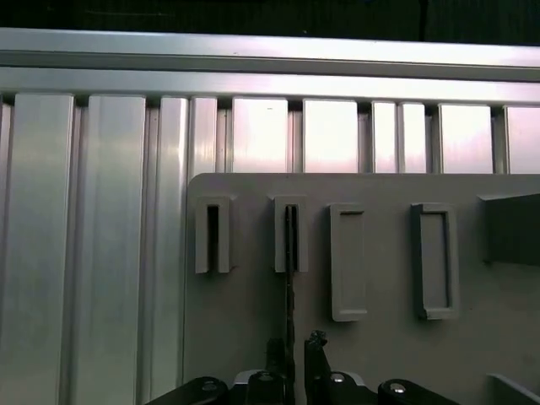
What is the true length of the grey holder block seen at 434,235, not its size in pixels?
It measures roughly 58 millimetres.

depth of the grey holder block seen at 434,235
171 millimetres, roughly.

